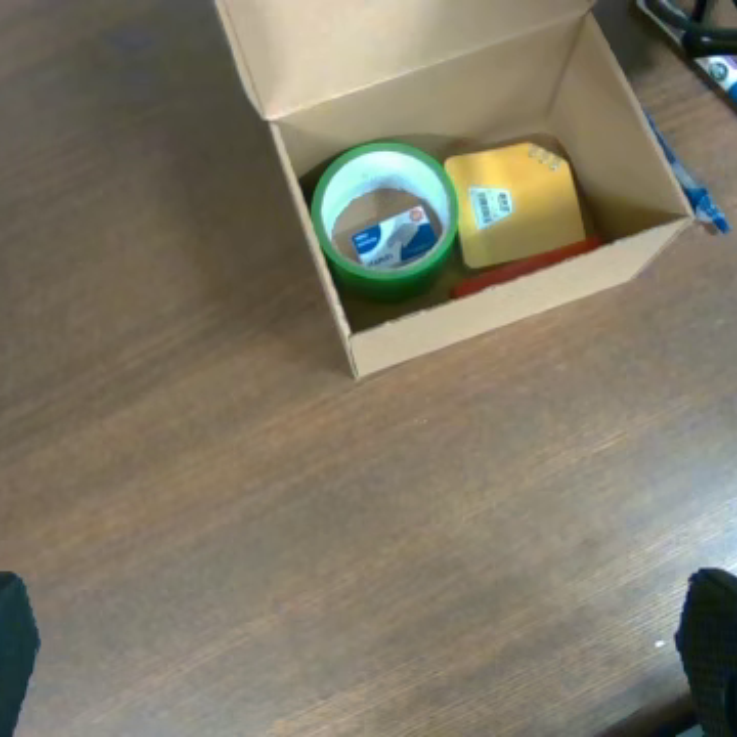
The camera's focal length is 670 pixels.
To line up with the box located at [443, 74], the gripper should sidestep right.
the location of the box located at [443, 74] relative to the green tape roll located at [375, 166], in camera left/right, up/down, forward/back: 1.5 inches to the right, 1.5 inches up and 1.9 inches back
